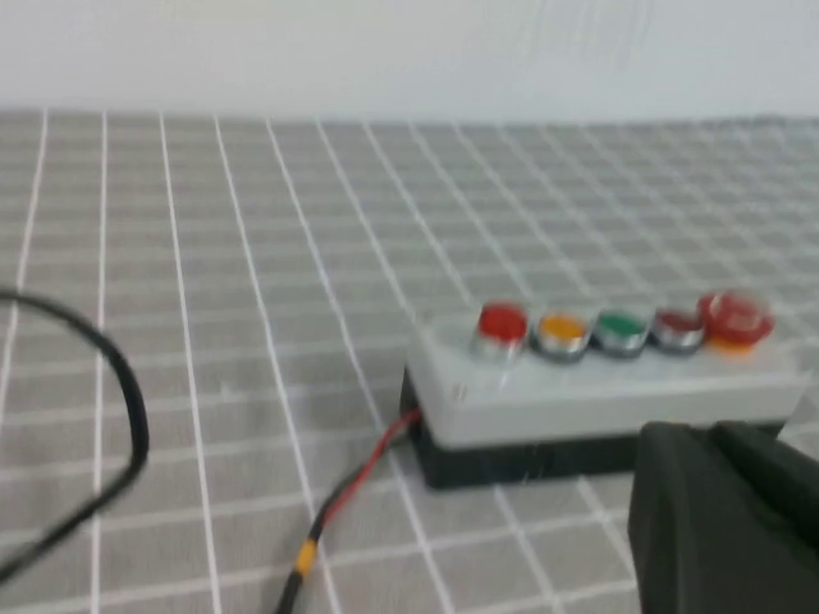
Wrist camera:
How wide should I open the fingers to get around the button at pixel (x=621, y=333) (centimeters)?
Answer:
Maybe 2.6 cm.
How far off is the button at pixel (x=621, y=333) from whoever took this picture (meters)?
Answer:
Around 0.395 m.
